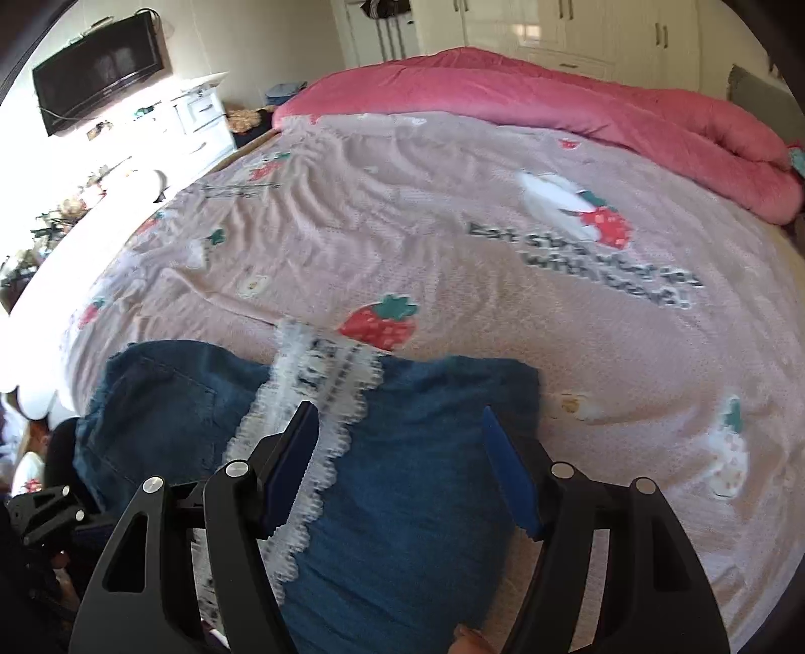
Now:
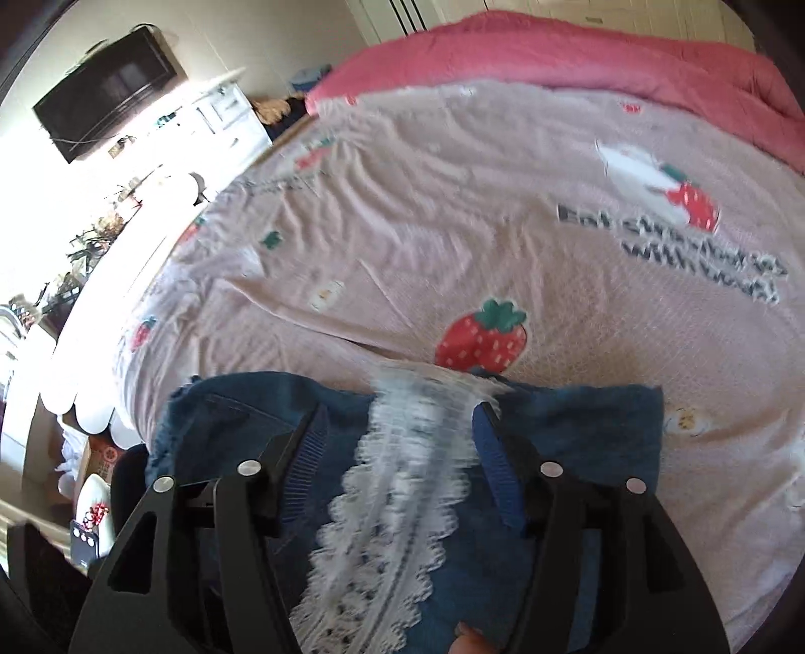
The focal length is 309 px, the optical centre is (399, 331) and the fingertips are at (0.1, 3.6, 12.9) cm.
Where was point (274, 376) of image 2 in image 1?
[199, 344]
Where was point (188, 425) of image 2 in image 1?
[119, 381]
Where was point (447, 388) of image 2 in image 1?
[338, 348]
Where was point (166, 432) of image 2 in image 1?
[100, 392]
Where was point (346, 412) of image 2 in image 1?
[251, 375]
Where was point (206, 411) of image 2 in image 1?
[137, 371]
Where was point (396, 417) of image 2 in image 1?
[289, 368]
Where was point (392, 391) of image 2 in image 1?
[290, 344]
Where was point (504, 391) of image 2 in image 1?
[387, 355]
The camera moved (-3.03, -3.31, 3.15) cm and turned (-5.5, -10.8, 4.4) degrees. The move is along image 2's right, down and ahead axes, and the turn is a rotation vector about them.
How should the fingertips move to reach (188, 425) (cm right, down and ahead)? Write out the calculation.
Same point in image 1: (119, 381)
Lens distortion: noticeable, but triangulation still works here
With the camera's turn undone = (119, 381) rotated by (5.5, 10.8, -4.4) degrees = (216, 363)
Parallax in y = 363 - 425 = -62 px
Pixels from centre = 363 - 331 = 32 px
Depth = (focal length * move down - pixels from centre * move ahead) / parallax = (309 * (-3.31) - 32 * 3.15) / (-62) = (-1022.79 - 100.8) / (-62) = -1123.59 / (-62) = 18.1 cm
Right of the camera: about -15.5 cm
Down from the camera: about 6.9 cm
Offset = (right, down, depth) - fingertips = (-15.5, 6.9, 18.1) - (0.1, 3.6, 12.9) = (-15.6, 3.3, 5.2) cm
Between the fingers? no
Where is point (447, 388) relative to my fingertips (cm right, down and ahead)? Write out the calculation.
Same point in image 1: (338, 348)
Lens distortion: small
With the camera's turn undone = (338, 348) rotated by (5.5, 10.8, -4.4) degrees = (397, 321)
Parallax in y = 321 - 388 = -67 px
Pixels from centre = 321 - 331 = -10 px
Depth = (focal length * move down - pixels from centre * move ahead) / parallax = (309 * (-3.31) - (-10) * 3.15) / (-67) = (-1022.79 - (-31.5)) / (-67) = -991.29 / (-67) = 14.8 cm
Right of the camera = (x - centre x) * depth / focal length = (447 - 399) * 14.8 / 309 = 2.3 cm
Down from the camera = (y - centre y) * depth / focal length = (388 - 331) * 14.8 / 309 = 2.7 cm
Offset = (right, down, depth) - fingertips = (2.3, 2.7, 14.8) - (0.1, 3.6, 12.9) = (2.2, -0.9, 1.9) cm
Between the fingers? no
